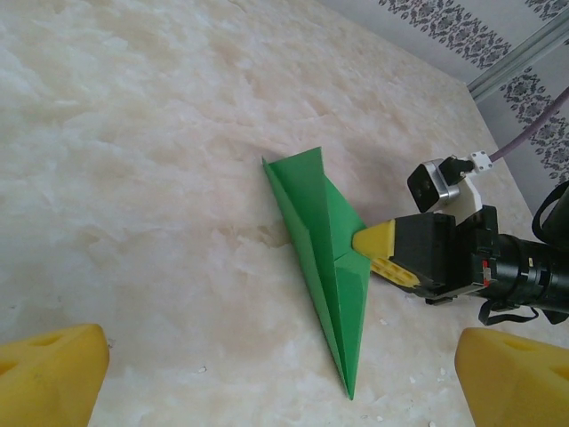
**Give the depth of the plane near (324,258) relative to the camera. In millimetres, please.**
268 millimetres.

**nearer the camera? the point at (148,52) or the point at (506,383)**
The point at (506,383).

**the depth at the point at (158,59) (millimetres)?**
321 millimetres.

**Which is farther out, the point at (165,188) or the point at (152,384)?**
The point at (165,188).

**Which lies at a shorter distance from the camera: the point at (50,342) or the point at (18,299)?**
The point at (50,342).

